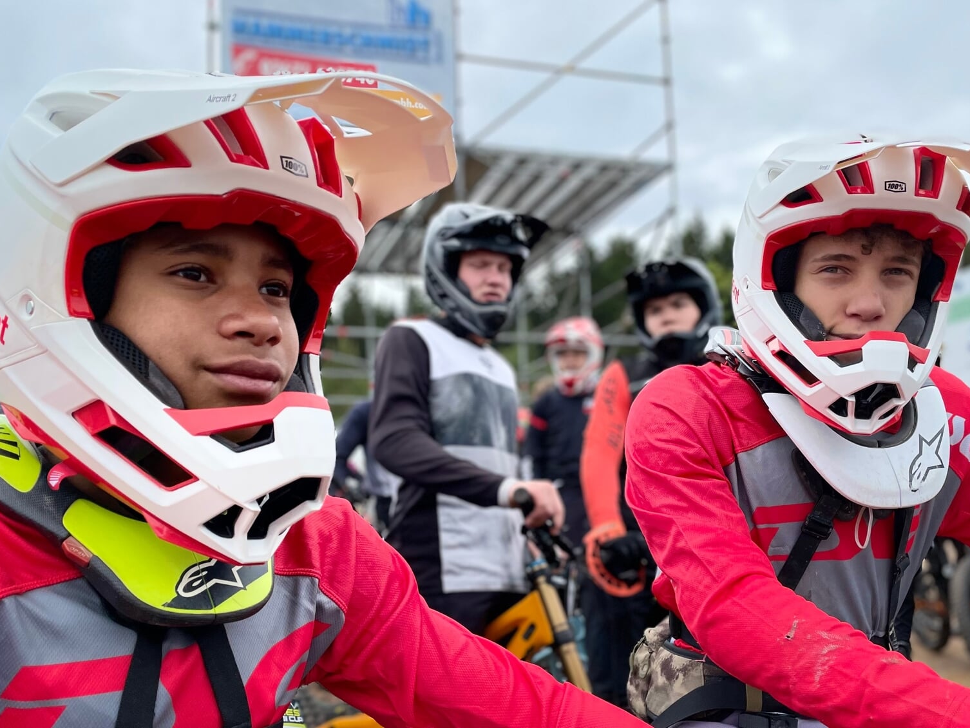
How far into the scene is the red and white helmet in background at (200,185), counting from the camera? [meters] A rough figure will do.
about 0.74 m
distance from the red and white helmet in background at (200,185) to the neon yellow neck brace at (104,535)? [meters] A rough figure will do.
about 0.24 m
Checking: how far is the spot at pixel (804,523) from my camera right now? [meters] A rough figure will do.
about 0.97 m
i need the depth for the spot at pixel (726,538)
[meters] A rough figure will do.
about 0.91 m
How distant is the spot at pixel (726,538) from the spot at pixel (804,523)? [meters] A rough figure will do.
about 0.10 m
What's the camera depth reading for the neon yellow neck brace at (104,535)? [meters] A rough figure will do.
about 0.75 m
Report the depth value at the spot at pixel (875,243). [meters] A rough figure will do.
about 1.02 m
what depth is the spot at pixel (20,266) at
[meters] A rough figure will do.
about 0.76 m
